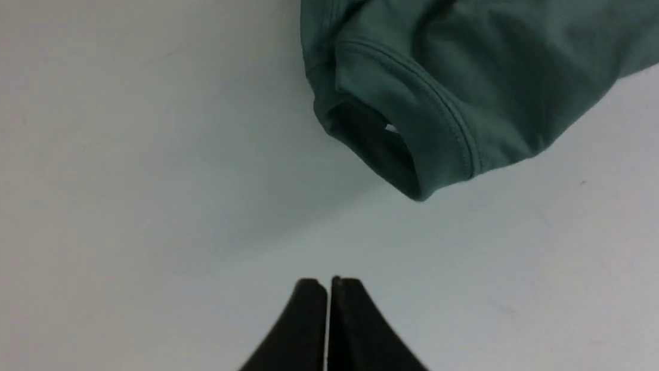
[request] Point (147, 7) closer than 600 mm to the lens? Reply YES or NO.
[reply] YES
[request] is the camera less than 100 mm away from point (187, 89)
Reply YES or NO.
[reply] NO
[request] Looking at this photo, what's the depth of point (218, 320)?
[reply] 305 mm
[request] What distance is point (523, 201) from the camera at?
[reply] 304 mm
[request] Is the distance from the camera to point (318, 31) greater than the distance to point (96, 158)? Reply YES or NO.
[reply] NO
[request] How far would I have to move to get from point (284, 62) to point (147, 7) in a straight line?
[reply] 80 mm
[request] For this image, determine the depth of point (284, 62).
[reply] 295 mm
